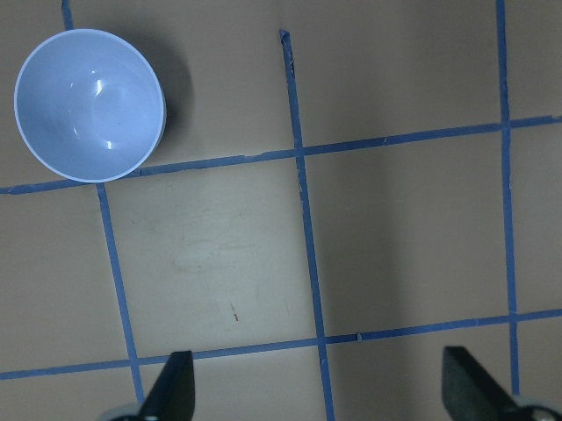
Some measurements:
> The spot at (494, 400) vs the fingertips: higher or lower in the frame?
Lower.
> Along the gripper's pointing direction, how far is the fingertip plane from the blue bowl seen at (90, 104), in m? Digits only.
0.317
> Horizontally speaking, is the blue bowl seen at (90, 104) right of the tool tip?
No.
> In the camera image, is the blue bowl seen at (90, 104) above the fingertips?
Yes.
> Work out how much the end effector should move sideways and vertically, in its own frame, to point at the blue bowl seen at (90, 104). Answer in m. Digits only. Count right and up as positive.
-0.233, 0.144
